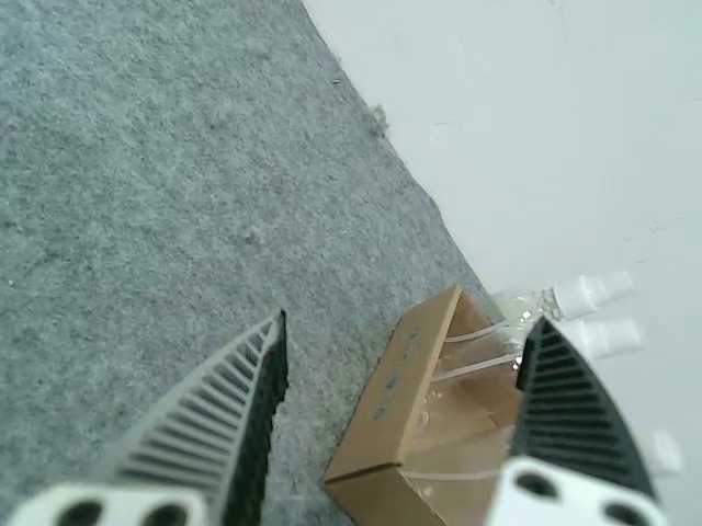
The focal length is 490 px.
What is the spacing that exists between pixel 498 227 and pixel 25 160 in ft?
1.293

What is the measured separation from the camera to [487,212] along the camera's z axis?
48.5cm

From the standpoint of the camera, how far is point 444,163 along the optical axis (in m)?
0.494

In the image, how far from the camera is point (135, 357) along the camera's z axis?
0.194 meters

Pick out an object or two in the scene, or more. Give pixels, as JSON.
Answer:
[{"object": "cardboard box", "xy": [395, 412]}]

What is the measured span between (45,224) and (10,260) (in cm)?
2.1

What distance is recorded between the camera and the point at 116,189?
0.221m

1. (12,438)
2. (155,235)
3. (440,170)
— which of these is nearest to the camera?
(12,438)

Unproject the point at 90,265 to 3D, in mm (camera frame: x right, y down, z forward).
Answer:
(-105, 0, 198)

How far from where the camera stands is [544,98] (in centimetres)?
42.7

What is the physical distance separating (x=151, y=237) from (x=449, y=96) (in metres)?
0.345

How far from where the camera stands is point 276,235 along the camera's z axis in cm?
27.0

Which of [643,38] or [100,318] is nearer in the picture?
[100,318]

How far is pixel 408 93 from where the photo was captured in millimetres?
492

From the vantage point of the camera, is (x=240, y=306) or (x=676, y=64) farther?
(x=676, y=64)

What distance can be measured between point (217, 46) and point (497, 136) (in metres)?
0.266

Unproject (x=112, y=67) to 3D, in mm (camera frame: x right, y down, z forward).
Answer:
(-121, -100, 250)

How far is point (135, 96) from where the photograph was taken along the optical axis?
0.251m
